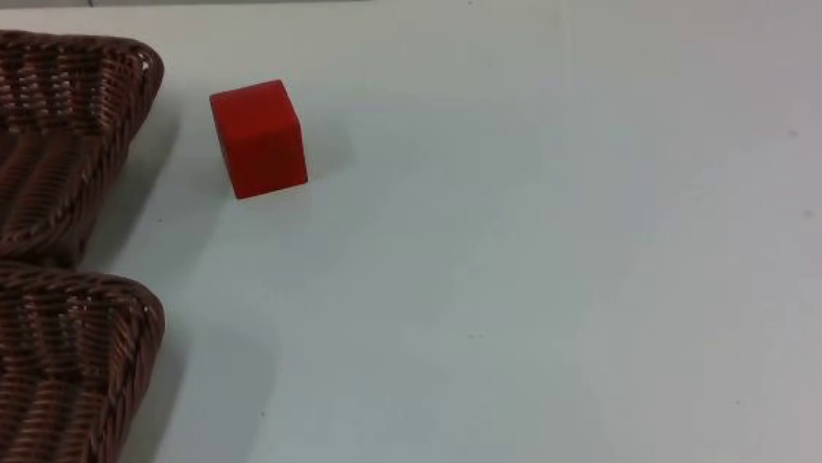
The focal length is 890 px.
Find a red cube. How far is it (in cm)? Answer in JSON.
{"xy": [258, 139], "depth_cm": 55.3}
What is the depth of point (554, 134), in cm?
60.0
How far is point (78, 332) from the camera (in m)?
0.466
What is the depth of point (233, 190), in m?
0.580
